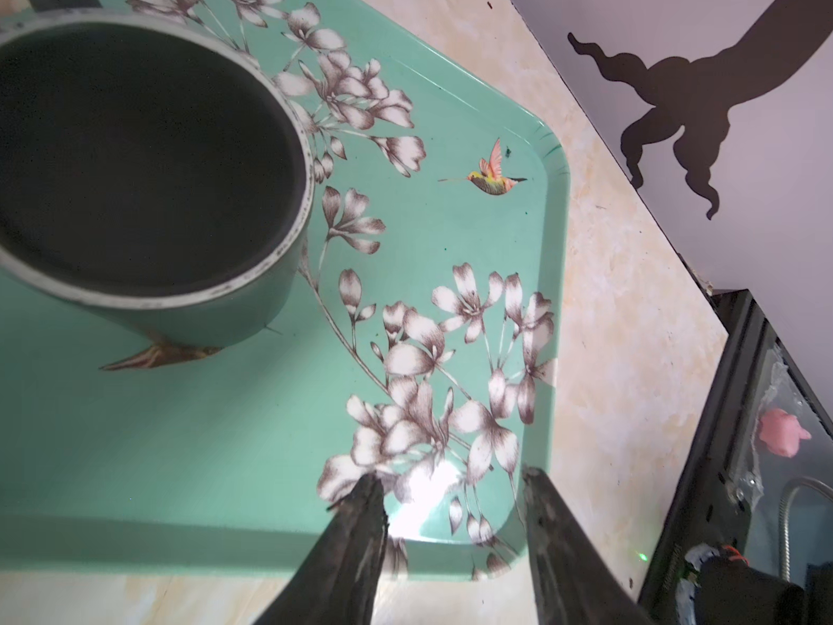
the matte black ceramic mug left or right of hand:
left
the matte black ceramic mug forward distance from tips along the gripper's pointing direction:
0.03 meters
